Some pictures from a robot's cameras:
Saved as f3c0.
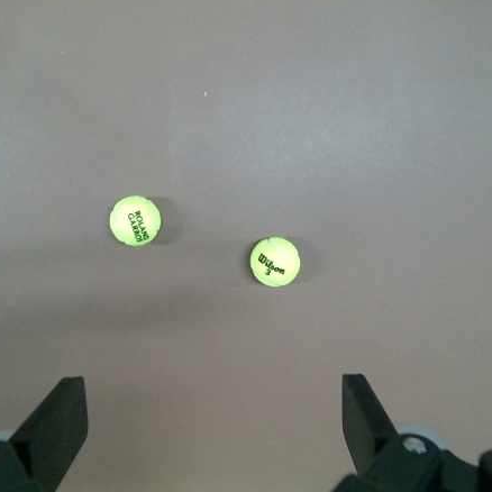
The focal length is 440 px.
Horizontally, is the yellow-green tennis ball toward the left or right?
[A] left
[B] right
A
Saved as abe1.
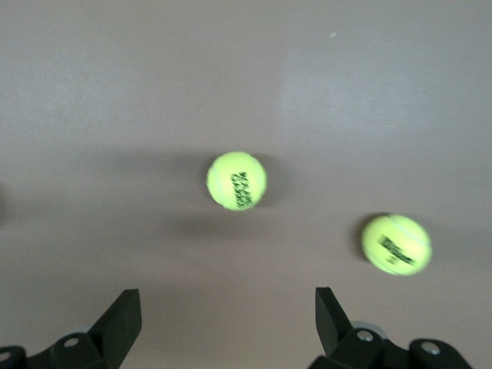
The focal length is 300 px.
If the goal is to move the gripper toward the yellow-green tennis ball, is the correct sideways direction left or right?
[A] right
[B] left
A
